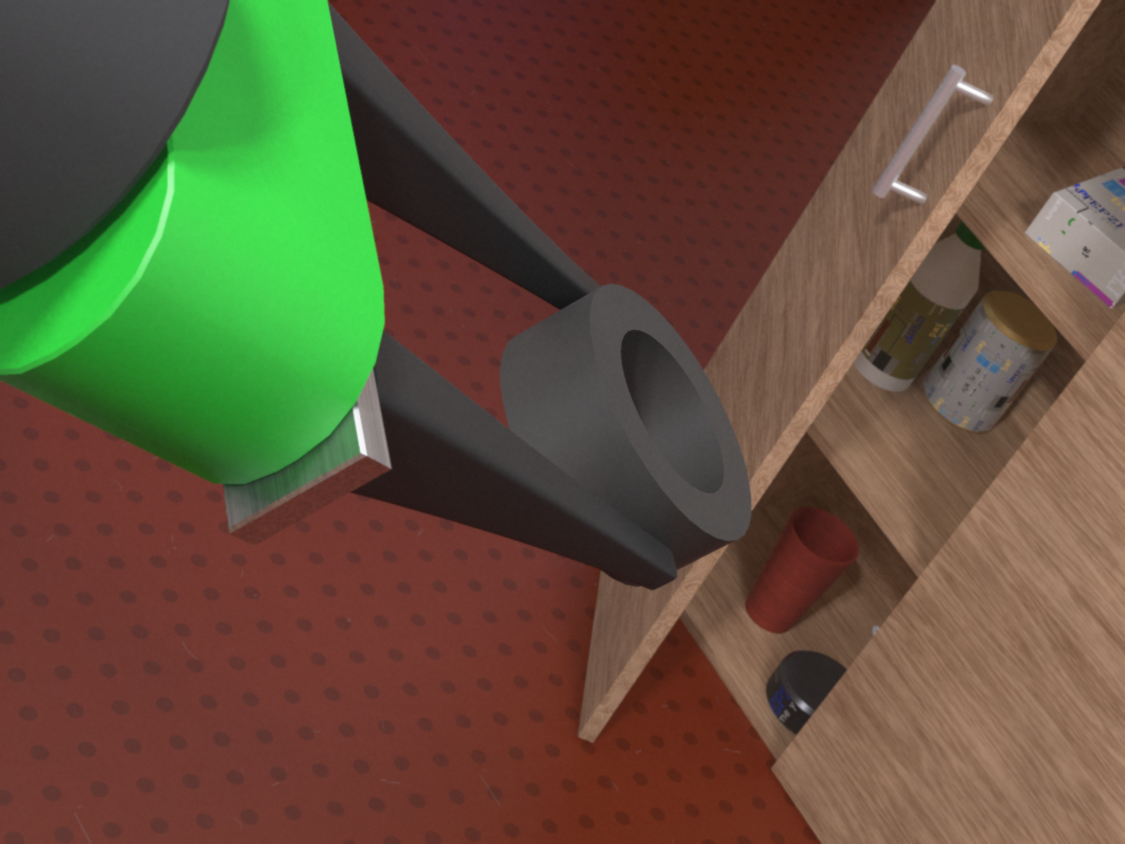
Checking pixel <128, 450> against pixel <761, 50>, the one with less depth is pixel <128, 450>.
When pixel <199, 636> and pixel <638, 397> are compared by camera distance, the farther is pixel <199, 636>.
The photo places pixel <34, 217> at a depth of 0.8ft.
Pixel <655, 422> has a depth from the camera of 1.3ft.
The Euclidean distance from pixel <128, 450> to pixel <199, 636> measures 0.7ft.
